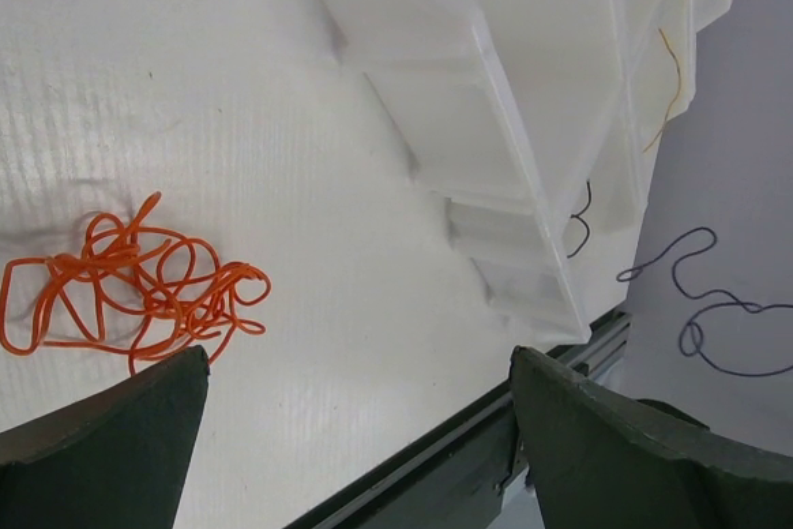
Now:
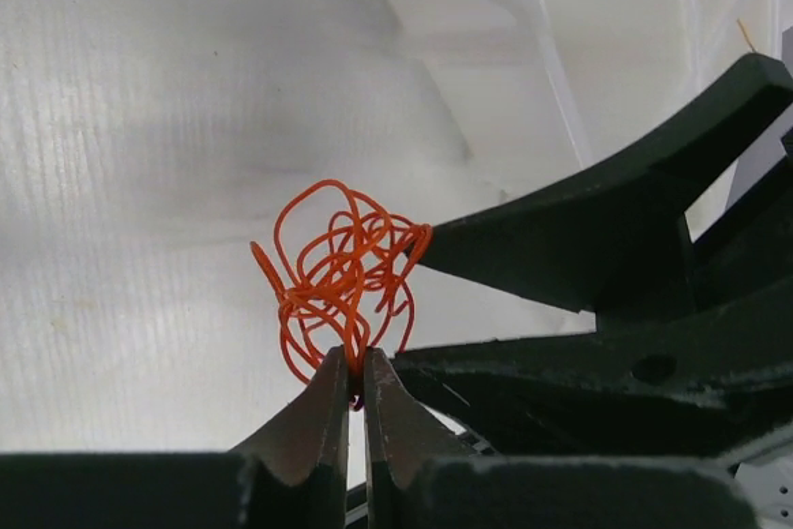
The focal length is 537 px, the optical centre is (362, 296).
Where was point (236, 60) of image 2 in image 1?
[171, 81]
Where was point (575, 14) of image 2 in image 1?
[512, 23]
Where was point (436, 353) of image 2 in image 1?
moved
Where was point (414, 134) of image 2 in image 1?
[360, 148]
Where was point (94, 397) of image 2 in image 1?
hidden
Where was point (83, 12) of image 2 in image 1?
out of view
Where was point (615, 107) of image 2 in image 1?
[553, 115]
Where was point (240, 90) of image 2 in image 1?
[177, 113]
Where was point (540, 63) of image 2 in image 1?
[487, 80]
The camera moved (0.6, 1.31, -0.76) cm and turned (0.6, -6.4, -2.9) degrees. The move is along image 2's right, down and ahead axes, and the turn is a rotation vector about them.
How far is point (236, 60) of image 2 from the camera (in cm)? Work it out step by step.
In image 1: (171, 81)
Lens distortion: small
With the camera's turn undone = (171, 81) rotated by (-0.6, 6.4, 2.9) degrees = (247, 87)
Disparity in y = 87 - 60 = 27 px
Pixels from centre = 87 - 296 = -209 px
Depth = (focal length * move down - pixels from centre * move ahead) / disparity = (537 * 1.31 - (-209) * (-0.76)) / 27 = (703.47 - 158.84) / 27 = 544.63 / 27 = 20.2 cm
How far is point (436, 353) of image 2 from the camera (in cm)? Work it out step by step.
In image 1: it moved, so can't triangulate
Depth by eye ~ 15.4 cm
